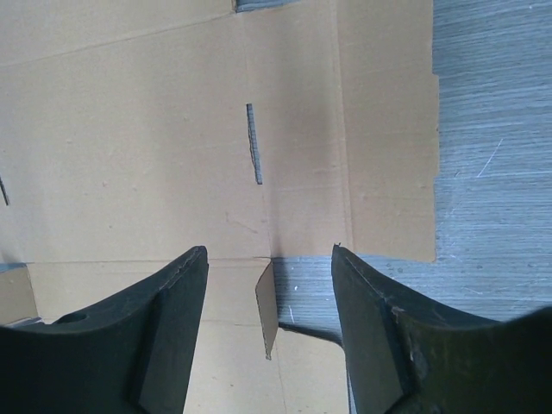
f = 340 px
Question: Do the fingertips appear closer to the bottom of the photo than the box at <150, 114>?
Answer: yes

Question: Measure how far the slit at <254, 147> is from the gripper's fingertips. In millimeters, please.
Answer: 123 millimeters

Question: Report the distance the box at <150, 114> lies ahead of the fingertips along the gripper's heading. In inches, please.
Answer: 5.8 inches

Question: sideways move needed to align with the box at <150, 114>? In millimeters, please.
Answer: 93 millimeters to the left

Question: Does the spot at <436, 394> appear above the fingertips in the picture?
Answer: no

